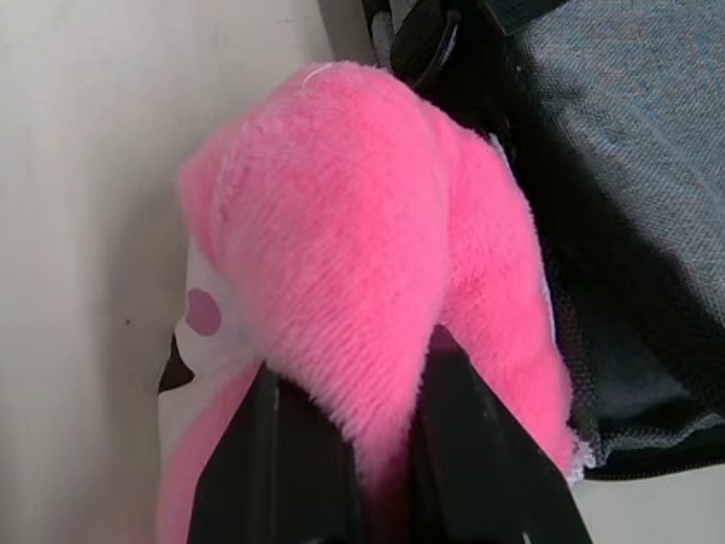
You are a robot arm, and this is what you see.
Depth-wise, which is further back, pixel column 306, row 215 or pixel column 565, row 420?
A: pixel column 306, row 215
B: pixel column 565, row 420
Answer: B: pixel column 565, row 420
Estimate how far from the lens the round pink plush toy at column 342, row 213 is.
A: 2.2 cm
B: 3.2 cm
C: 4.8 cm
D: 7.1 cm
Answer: D: 7.1 cm
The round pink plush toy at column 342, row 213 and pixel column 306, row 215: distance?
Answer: 0.4 cm
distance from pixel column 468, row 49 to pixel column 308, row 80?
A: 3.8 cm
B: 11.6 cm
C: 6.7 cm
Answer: C: 6.7 cm
